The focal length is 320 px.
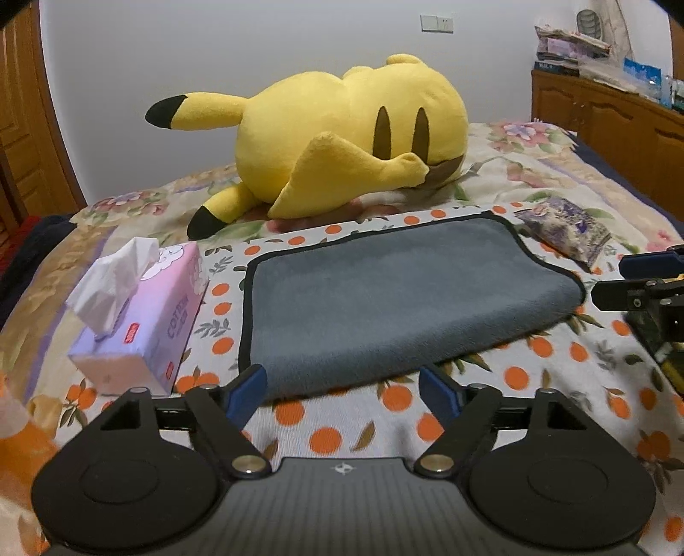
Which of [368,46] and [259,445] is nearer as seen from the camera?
[259,445]

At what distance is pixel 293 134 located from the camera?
39.5 centimetres

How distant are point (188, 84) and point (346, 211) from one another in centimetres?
129.2

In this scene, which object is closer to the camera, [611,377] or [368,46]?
[611,377]

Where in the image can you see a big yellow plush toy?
(342, 137)

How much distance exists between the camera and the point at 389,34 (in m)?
1.103

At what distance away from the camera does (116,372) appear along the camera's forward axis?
202 millimetres

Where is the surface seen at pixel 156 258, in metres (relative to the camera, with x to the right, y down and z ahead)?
(-0.191, -0.038, 0.281)

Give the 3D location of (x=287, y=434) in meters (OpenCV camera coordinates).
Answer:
(-0.039, 0.093, 0.198)

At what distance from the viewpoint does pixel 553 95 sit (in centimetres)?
115.8

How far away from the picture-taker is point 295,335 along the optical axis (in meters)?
0.240

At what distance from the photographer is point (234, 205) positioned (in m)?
0.497

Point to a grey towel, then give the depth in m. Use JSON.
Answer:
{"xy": [393, 295], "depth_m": 0.273}

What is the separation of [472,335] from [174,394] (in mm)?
243

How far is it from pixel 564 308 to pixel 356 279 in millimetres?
196

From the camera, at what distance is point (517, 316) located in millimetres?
231

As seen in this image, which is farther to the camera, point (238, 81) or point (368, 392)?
point (238, 81)

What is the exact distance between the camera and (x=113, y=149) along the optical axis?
118.4 centimetres

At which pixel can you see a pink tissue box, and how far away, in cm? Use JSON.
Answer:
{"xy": [141, 317], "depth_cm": 21.8}

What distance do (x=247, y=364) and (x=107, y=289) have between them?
124 mm
